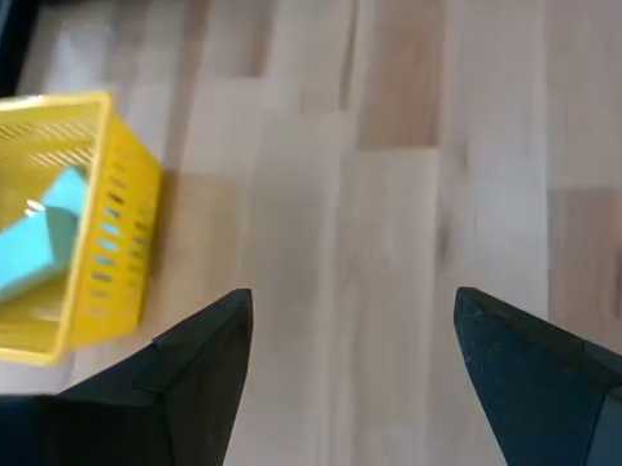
Input: How far is pixel column 500, row 42 from me, looking through this camera in meters? No need to be exact.
Output: 0.19
Input: Does the camera see pixel column 318, row 269 from a shorter distance than pixel column 329, row 26? Answer yes or no.
Output: yes
Input: Pixel column 318, row 269 is how far from pixel column 455, row 232 in meters? No need to be exact.
Output: 0.06
Input: how far pixel column 500, row 42 from pixel column 610, row 190
Report lengths in meters. No need to be exact.
Output: 0.08
Input: Is pixel column 180, row 405 nearer to the point the photo was taken from than pixel column 455, row 232? Answer yes or no.
Output: yes
Input: pixel column 610, row 190 or pixel column 220, row 431 nearer to camera
Output: pixel column 220, row 431
Input: how far between pixel column 220, row 431 and pixel column 329, row 26
Report lengths in meters. No need to be exact.
Output: 0.20
